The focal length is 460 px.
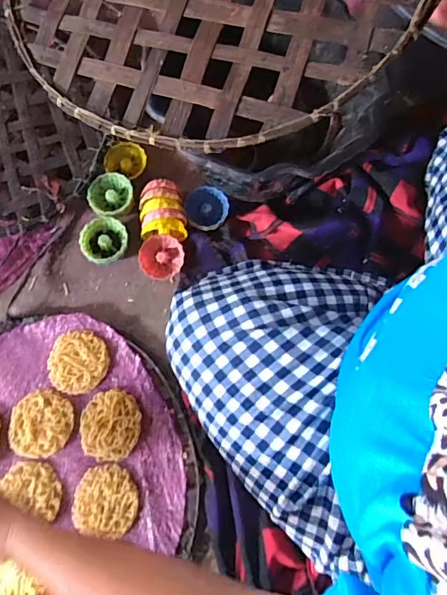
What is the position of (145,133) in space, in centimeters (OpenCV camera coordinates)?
(-6.1, -13.0, 33.4)

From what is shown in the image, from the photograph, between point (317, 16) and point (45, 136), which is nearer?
point (317, 16)

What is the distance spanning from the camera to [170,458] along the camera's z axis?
611 millimetres

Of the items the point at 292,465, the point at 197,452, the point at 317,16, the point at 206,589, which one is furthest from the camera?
the point at 197,452

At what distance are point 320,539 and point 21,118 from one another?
0.644 metres

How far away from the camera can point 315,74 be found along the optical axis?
12.66 inches

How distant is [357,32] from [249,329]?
29.8cm

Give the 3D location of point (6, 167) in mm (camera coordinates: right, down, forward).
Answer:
(-311, -189, 611)

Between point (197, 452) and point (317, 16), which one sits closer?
point (317, 16)

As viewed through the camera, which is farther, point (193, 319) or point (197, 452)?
point (197, 452)

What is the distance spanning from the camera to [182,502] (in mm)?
602

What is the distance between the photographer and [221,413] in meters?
0.499

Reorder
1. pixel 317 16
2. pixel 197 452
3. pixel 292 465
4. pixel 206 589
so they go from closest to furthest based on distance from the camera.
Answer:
1. pixel 317 16
2. pixel 206 589
3. pixel 292 465
4. pixel 197 452

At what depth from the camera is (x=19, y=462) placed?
0.597 metres

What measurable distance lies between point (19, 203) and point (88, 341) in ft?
0.692

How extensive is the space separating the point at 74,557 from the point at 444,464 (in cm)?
30.9

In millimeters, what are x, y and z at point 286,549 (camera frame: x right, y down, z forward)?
(68, 267, 577)

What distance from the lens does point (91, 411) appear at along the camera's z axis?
2.008 feet

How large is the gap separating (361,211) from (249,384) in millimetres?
344

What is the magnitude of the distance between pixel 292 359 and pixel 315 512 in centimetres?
14.1

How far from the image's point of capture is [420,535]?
0.210 m

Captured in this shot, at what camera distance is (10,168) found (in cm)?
61.2

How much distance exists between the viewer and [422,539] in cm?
20.9
